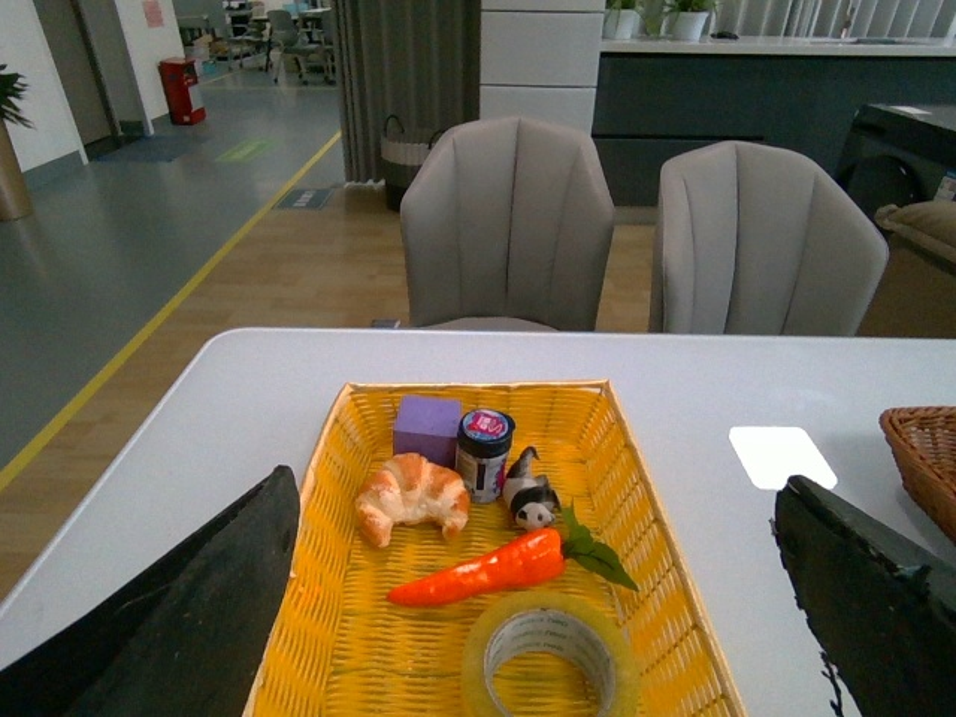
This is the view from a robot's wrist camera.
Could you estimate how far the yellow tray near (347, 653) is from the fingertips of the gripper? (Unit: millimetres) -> I'd put it at 377 mm.
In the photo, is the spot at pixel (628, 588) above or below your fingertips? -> In the photo, the spot at pixel (628, 588) is below the fingertips.
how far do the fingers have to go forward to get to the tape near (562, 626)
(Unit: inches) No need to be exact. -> 7 in in the pointing direction.
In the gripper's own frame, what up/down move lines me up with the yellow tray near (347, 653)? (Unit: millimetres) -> The gripper should go 314 mm down.
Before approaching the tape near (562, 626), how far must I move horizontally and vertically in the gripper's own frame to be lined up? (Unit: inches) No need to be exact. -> You'd move 2 in to the right and 11 in down.
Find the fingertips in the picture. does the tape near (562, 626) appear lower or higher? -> In the picture, the tape near (562, 626) appears lower than the fingertips.
